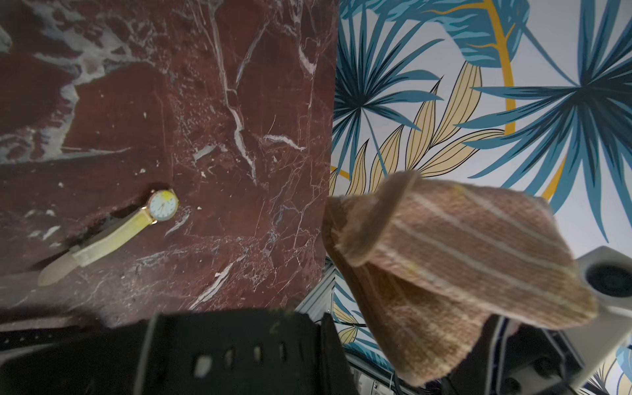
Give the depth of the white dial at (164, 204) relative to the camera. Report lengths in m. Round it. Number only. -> 0.23
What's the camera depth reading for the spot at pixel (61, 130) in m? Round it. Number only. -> 0.17
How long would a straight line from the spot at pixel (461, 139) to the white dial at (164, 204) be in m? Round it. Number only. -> 0.56
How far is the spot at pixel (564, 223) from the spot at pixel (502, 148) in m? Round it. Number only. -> 0.17
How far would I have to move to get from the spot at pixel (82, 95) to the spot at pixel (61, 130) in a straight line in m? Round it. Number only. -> 0.03
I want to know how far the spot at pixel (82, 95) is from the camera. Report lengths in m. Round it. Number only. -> 0.18
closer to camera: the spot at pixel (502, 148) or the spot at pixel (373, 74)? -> spot at pixel (502, 148)
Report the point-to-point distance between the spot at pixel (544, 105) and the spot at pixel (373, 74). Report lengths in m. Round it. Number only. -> 0.34
